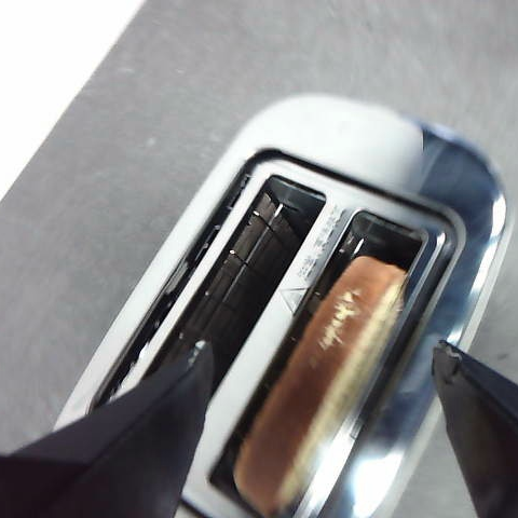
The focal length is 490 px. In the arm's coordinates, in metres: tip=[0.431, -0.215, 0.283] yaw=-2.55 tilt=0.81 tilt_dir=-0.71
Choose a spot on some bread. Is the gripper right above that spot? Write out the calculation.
Bread: pixel (327, 378)
Where the gripper would land: (377, 398)
Gap right in the image ≈ -0.011 m
Gap up in the image ≈ 0.002 m
Image right, in the arm's axes = (cos(yaw), sin(yaw)) = (cos(-2.55), sin(-2.55)) = (-0.830, -0.558)
Image up, in the arm's axes = (-sin(yaw), cos(yaw)) = (0.558, -0.830)
Move = gap right × image right + gap up × image up = -0.011 × (-0.830, -0.558) + 0.002 × (0.558, -0.830) = (0.010, 0.004) m
Goal = tip + move = (0.431, -0.215) + (0.010, 0.004) = (0.441, -0.211) m
Distance to move = √(0.010² + 0.004²) = 0.011 m
Lined up (within 0.02 m)? 0.011 < 0.02, so yes
